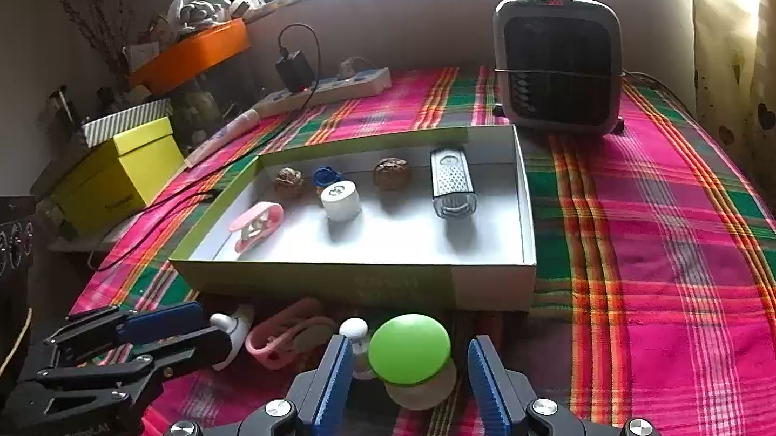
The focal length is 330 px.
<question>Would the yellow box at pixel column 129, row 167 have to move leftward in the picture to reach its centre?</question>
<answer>No</answer>
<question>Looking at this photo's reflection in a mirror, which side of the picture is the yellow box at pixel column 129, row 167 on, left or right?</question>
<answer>Right</answer>
